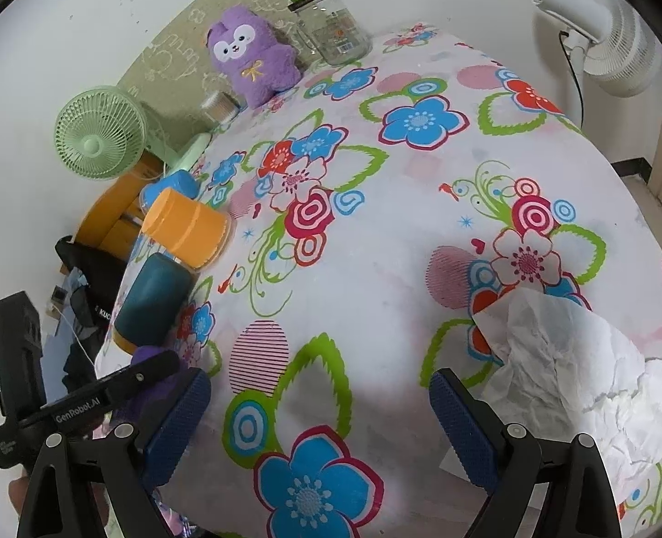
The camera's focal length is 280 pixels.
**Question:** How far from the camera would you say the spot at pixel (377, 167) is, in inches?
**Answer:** ~8.3 inches.

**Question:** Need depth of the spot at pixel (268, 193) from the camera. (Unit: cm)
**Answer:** ~27.6 centimeters.

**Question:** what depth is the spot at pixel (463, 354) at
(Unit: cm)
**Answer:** ~12.2 centimeters.

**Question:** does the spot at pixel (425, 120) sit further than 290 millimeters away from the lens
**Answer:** Nope.

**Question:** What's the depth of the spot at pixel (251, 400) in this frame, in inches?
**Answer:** ~6.8 inches.

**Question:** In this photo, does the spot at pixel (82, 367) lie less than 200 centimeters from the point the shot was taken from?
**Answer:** Yep.

